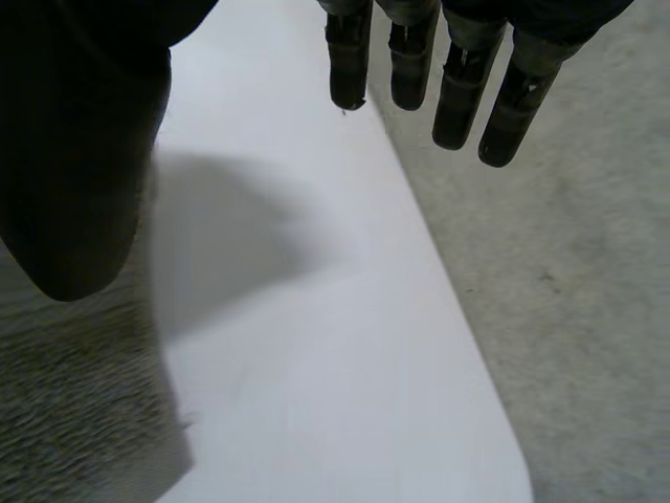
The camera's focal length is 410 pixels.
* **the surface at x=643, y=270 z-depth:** 17 inches
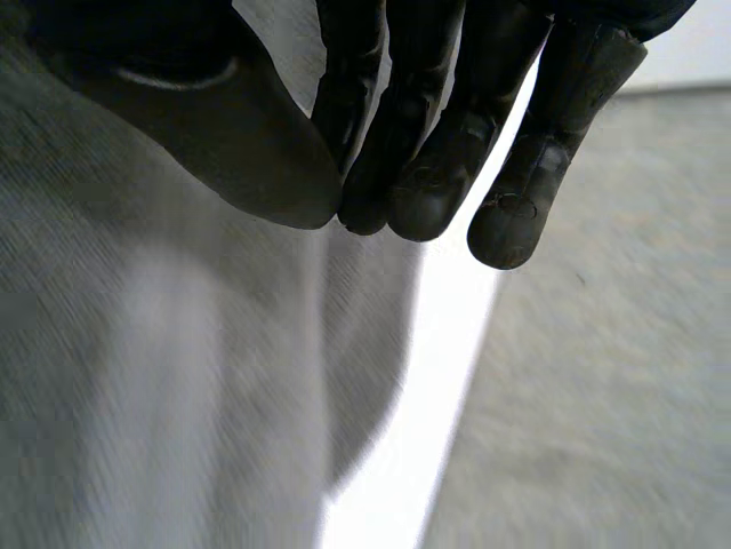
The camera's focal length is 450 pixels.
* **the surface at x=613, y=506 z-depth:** 17 inches
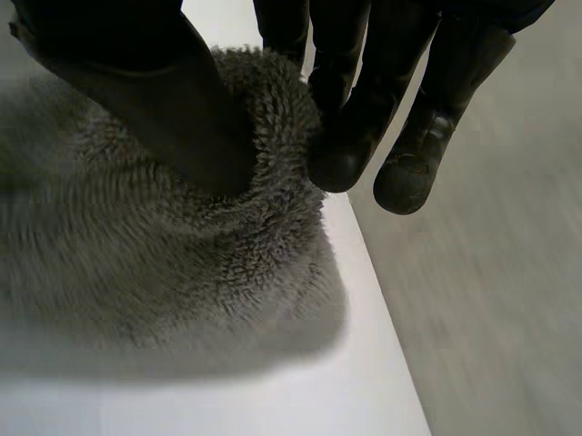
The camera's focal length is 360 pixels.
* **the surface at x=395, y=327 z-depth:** 25 inches
